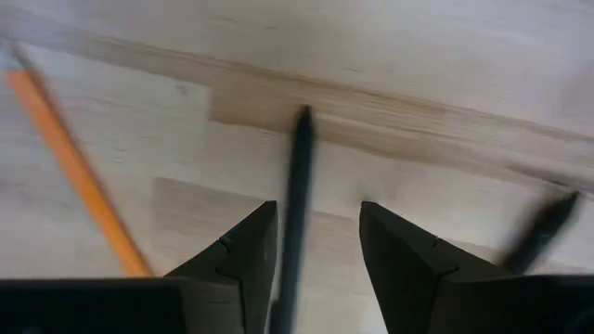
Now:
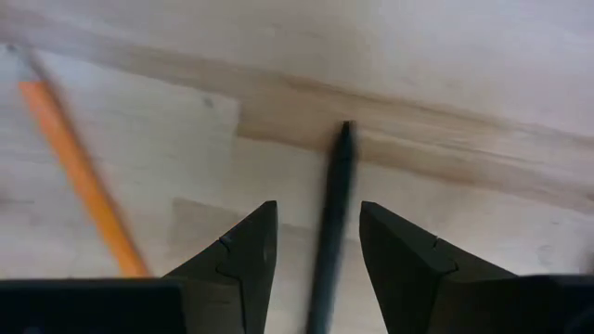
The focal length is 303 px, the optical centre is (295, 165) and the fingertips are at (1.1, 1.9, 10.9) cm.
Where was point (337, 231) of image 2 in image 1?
[301, 204]
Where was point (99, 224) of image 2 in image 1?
[88, 203]
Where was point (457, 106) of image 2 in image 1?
[402, 92]
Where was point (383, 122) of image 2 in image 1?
[338, 106]
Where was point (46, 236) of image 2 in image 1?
[40, 216]
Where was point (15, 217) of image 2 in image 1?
[11, 200]
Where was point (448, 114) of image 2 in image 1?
[395, 99]
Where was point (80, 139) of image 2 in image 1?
[65, 124]
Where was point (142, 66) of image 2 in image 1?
[120, 57]
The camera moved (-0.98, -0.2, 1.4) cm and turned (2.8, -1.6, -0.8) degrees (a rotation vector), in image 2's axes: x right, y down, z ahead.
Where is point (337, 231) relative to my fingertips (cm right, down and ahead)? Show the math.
In image 1: (301, 204)
Lens distortion: small
Without the rotation = (301, 204) rotated by (-2.8, 1.6, 0.8) degrees = (309, 219)
Disparity in x = 309 - 337 = -28 px
Pixels from centre = 309 - 295 = 14 px
Depth = (focal length * move right - pixels from centre * move ahead) / disparity = (303 * (-0.98) - 14 * 1.4) / (-28) = (-296.94 - 19.6) / (-28) = -316.54 / (-28) = 11.3 cm
Right of the camera = (x - centre x) * depth / focal length = (337 - 295) * 11.3 / 303 = 1.6 cm
Down from the camera = (y - centre y) * depth / focal length = (231 - 165) * 11.3 / 303 = 2.5 cm
From the fingertips = (right, down, depth) - fingertips = (1.6, 2.5, 11.3) - (1.1, 1.9, 10.9) = (0.5, 0.6, 0.4) cm
Between the fingers? yes
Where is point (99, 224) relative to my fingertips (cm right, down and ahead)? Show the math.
In image 1: (88, 203)
Lens distortion: small
Without the rotation = (88, 203) rotated by (-2.8, 1.6, 0.8) degrees = (98, 214)
Disparity in y = 214 - 224 = -10 px
Pixels from centre = 214 - 165 = 49 px
Depth = (focal length * move down - pixels from centre * move ahead) / disparity = (303 * (-0.2) - 49 * 1.4) / (-10) = (-60.6 - 68.6) / (-10) = -129.2 / (-10) = 12.9 cm
Right of the camera = (x - centre x) * depth / focal length = (99 - 295) * 12.9 / 303 = -8.3 cm
Down from the camera = (y - centre y) * depth / focal length = (224 - 165) * 12.9 / 303 = 2.5 cm
From the fingertips = (right, down, depth) - fingertips = (-8.3, 2.5, 12.9) - (1.1, 1.9, 10.9) = (-9.4, 0.6, 2.0) cm
Between the fingers? no
